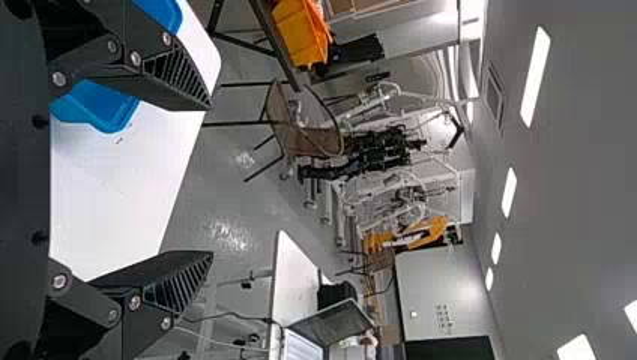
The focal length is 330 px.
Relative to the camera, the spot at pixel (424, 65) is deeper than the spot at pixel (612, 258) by 2.15 m.
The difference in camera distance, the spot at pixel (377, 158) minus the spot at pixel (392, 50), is -1.81 m.
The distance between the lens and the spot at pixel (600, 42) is 2.66 m.
